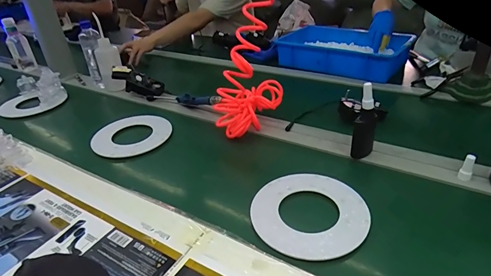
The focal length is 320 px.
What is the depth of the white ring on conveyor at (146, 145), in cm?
80.0
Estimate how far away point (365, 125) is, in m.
0.63
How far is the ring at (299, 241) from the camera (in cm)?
55.4
